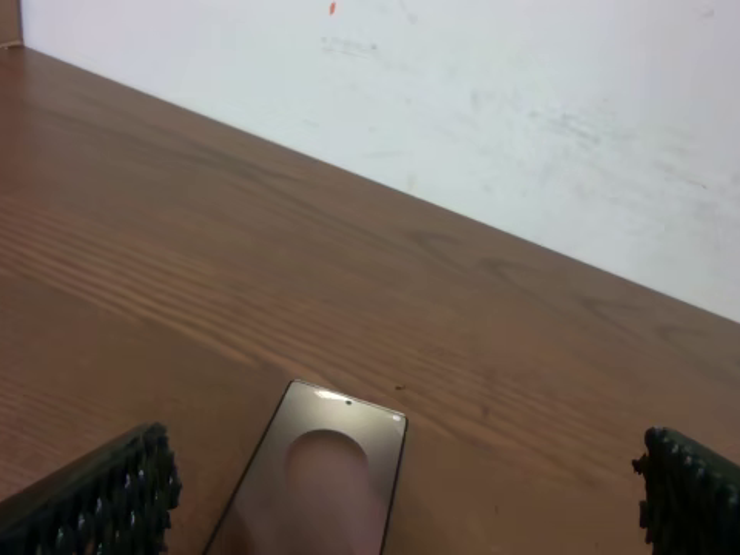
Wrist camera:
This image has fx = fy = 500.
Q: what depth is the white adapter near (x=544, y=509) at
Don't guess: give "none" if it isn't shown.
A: none
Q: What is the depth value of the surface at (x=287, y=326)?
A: 0.362 metres
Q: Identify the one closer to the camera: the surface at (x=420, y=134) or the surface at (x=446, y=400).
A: the surface at (x=446, y=400)
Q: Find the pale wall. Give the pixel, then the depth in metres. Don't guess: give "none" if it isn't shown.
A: (x=620, y=154), 0.540 metres
